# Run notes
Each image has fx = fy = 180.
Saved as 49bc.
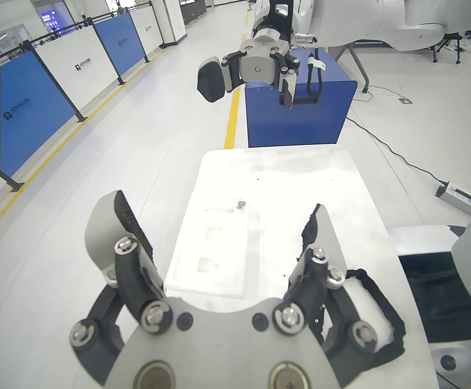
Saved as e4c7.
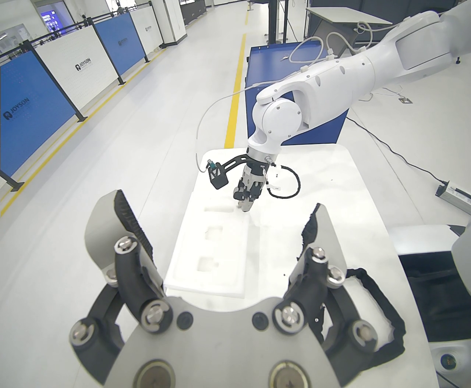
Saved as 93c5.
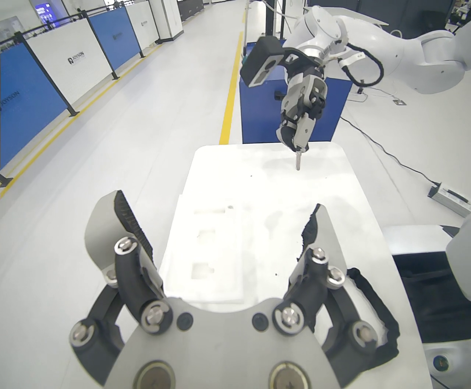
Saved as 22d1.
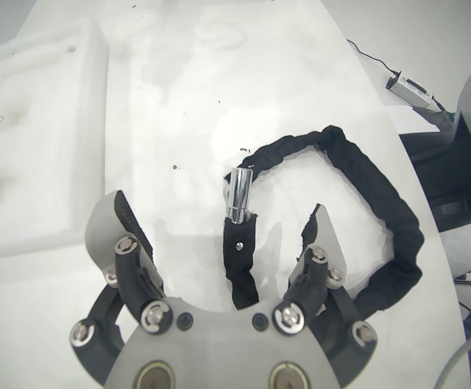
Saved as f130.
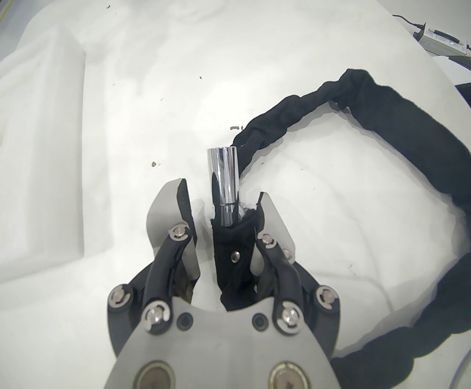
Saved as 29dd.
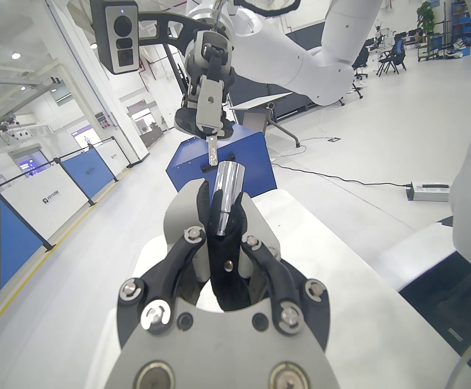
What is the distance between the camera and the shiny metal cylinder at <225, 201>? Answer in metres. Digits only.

0.11

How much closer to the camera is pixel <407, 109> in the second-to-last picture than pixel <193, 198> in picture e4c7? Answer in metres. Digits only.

0.49

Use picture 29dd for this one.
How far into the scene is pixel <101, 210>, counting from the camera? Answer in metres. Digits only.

3.28

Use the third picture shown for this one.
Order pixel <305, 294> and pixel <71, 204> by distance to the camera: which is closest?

pixel <305, 294>

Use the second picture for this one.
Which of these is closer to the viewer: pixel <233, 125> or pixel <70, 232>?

pixel <70, 232>

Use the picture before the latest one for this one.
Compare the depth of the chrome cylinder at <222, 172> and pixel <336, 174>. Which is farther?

pixel <336, 174>

